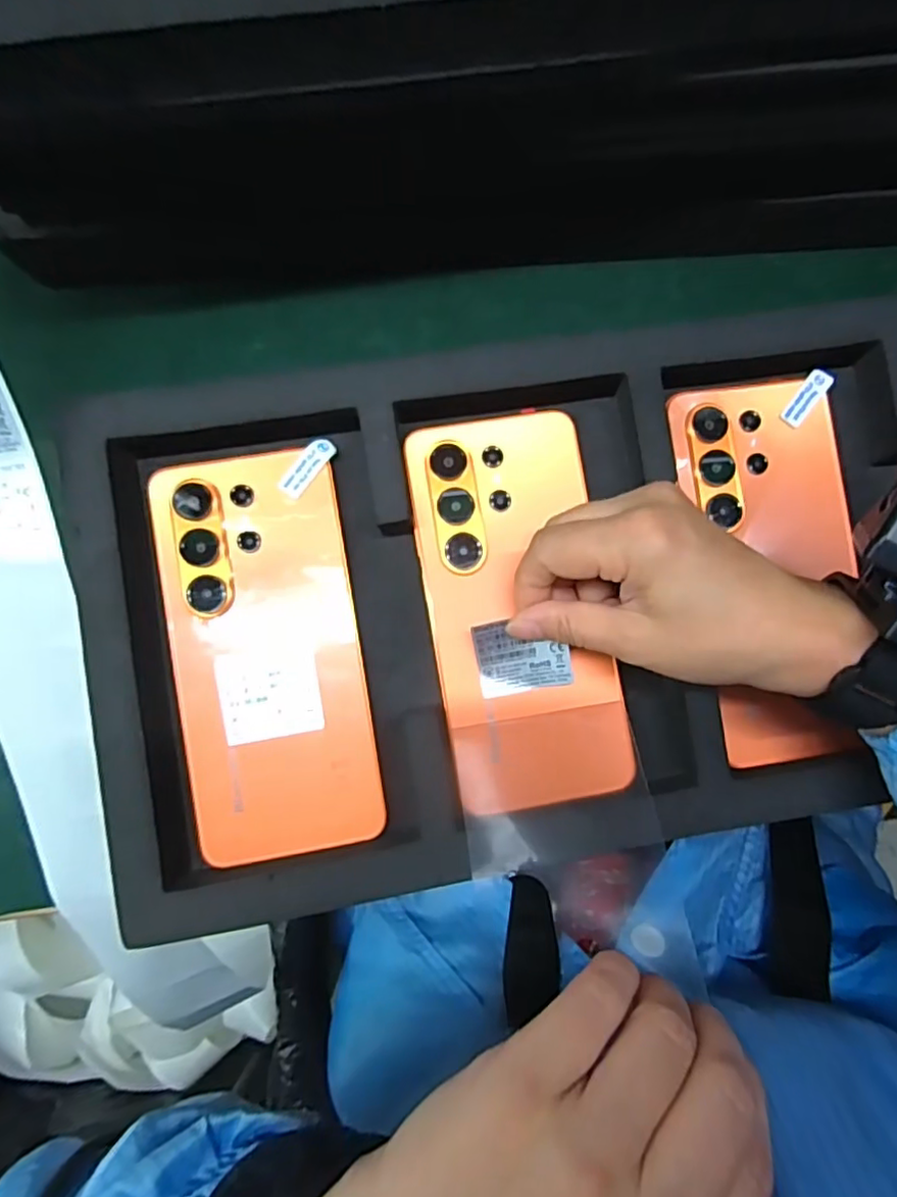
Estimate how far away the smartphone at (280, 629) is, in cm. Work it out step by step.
Edge pixels: (237, 456), (294, 855)
Physical size parallel to the image plane: about 17.1 cm
Size in pixels = sqrt((294 - 237)^2 + (855 - 456)^2) = 403 px
Focal length: about 630 px
Distance = focal length * physical size / size in pixels = 630 * 17.1 / 403 = 26.7 cm
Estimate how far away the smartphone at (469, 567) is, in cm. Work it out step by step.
Edge pixels: (484, 420), (553, 806)
Physical size parallel to the image plane: about 17.1 cm
Size in pixels = sqrt((553 - 484)^2 + (806 - 420)^2) = 392 px
Distance = focal length * physical size / size in pixels = 630 * 17.1 / 392 = 27.5 cm
